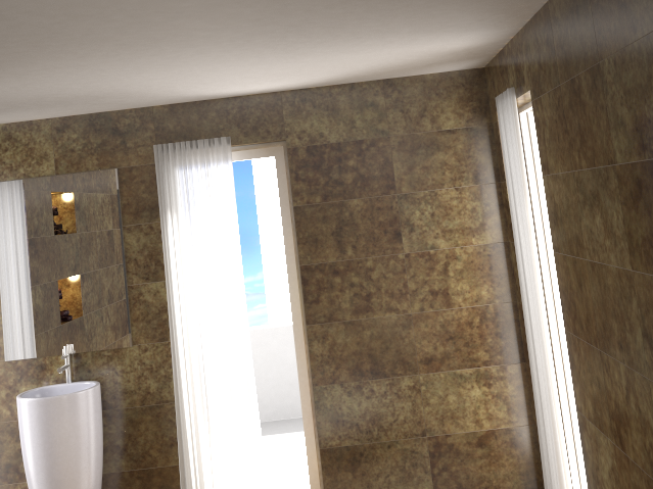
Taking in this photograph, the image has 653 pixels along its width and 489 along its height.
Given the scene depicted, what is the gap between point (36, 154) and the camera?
17.9 ft

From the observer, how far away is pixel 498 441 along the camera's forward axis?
5.45 m

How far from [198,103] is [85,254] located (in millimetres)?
1143

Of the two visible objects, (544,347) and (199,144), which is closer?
(544,347)

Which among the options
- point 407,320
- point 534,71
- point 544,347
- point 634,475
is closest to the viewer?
point 634,475

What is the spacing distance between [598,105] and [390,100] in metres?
2.39

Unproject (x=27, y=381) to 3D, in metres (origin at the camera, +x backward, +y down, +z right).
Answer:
(-5.52, 0.80, -1.79)

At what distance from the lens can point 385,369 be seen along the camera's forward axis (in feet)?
17.9

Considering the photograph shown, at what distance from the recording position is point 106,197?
5446 mm

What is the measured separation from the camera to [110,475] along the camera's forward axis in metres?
5.52

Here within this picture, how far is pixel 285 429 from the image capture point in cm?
773

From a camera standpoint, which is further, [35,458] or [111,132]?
[111,132]

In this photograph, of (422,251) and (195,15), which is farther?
(422,251)

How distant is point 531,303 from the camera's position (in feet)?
15.3

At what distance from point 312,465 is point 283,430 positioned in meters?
2.14

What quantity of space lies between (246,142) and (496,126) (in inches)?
59.8

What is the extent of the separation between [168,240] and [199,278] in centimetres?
30

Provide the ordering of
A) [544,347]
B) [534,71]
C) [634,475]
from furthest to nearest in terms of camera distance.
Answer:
[544,347] → [534,71] → [634,475]

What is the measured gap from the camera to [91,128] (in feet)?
17.8

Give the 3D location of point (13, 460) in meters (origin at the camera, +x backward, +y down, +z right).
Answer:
(-5.54, 1.26, -1.85)

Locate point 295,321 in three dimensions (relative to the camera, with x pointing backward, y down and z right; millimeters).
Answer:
(-5556, 454, -187)

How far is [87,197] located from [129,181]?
27cm

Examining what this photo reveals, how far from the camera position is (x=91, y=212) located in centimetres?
545
